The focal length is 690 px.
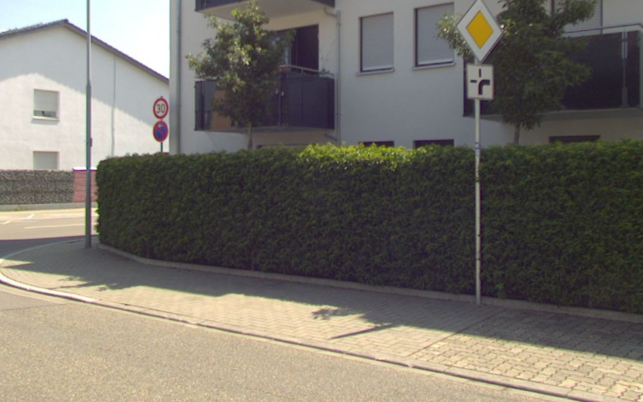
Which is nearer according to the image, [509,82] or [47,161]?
[509,82]

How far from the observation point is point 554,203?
8.05m

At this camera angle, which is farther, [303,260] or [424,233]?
[303,260]

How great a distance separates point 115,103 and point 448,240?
29748 millimetres

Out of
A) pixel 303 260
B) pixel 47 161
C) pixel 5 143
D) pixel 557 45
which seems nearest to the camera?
pixel 557 45

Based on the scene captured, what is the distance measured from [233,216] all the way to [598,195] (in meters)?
5.44

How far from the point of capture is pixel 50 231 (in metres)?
20.6

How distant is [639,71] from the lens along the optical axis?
10498 millimetres

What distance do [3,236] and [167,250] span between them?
9.14m

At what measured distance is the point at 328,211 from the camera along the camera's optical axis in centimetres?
979

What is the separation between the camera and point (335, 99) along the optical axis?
51.7ft

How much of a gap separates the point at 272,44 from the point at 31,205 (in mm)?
20398

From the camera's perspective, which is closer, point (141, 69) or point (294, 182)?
point (294, 182)

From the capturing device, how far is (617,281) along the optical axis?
764 centimetres

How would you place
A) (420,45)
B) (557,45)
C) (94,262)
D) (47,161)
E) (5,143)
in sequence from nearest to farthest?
1. (557,45)
2. (94,262)
3. (420,45)
4. (5,143)
5. (47,161)

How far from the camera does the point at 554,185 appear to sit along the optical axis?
807 centimetres

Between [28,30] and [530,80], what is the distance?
28099mm

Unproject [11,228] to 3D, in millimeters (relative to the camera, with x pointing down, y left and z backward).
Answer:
(850, 9781, -21162)

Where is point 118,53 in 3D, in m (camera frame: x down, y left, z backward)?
(-7.47, 10.61, -34.92)

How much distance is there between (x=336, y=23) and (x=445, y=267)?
847 centimetres

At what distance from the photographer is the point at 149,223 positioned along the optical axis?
39.6 feet

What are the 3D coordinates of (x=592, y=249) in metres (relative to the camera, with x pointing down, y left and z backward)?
(0.51, -2.98, -7.80)

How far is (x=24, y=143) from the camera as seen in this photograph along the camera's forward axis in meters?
31.2
